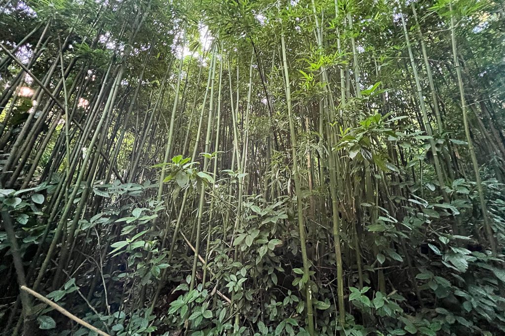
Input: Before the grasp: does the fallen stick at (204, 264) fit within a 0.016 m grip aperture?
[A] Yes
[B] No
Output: B
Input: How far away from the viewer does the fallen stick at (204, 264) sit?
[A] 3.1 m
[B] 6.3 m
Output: A
